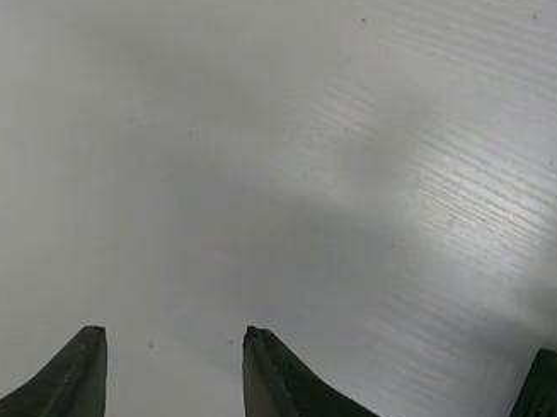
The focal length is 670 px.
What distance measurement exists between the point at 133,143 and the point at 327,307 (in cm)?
12.3

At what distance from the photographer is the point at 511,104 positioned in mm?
303

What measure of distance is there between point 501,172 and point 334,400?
227 mm

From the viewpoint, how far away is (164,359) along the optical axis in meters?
0.334

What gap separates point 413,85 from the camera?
30.8 cm

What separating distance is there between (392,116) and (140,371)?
0.175 metres

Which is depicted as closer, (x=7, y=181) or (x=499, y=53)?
(x=499, y=53)

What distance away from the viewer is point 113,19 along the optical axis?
324 millimetres

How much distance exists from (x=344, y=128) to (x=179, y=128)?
0.256ft

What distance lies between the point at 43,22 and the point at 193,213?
12.3 centimetres

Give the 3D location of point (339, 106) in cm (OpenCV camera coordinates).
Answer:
(2.7, -4.6, 31.3)

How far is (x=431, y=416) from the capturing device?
1.043 ft

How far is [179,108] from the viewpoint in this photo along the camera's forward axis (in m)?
0.323

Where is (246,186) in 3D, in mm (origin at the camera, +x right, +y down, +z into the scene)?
(-16, -10, 321)

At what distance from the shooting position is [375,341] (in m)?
0.319

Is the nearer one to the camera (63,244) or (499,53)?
(499,53)

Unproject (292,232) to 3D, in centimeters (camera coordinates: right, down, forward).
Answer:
(0.6, 1.1, 32.0)

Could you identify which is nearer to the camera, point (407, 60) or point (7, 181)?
point (407, 60)

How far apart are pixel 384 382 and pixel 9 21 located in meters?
0.257

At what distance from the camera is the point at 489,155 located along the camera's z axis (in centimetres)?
30.6

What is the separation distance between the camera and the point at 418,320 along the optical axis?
315 mm
